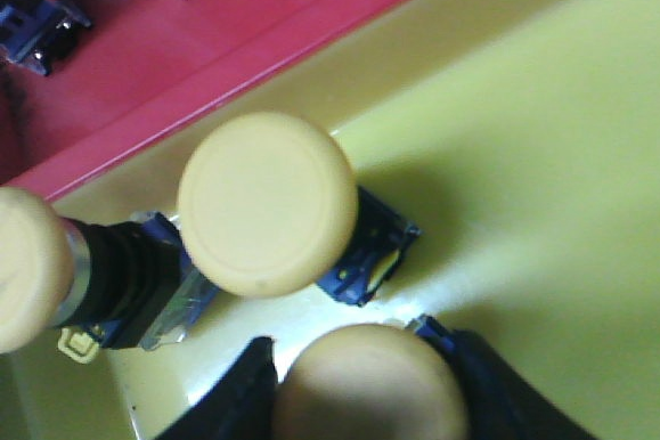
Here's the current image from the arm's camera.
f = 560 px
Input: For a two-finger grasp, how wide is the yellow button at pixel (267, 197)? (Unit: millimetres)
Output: 38 mm
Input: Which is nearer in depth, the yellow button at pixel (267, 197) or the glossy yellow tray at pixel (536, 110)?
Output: the yellow button
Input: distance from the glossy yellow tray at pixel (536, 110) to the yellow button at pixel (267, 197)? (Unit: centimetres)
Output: 10 cm
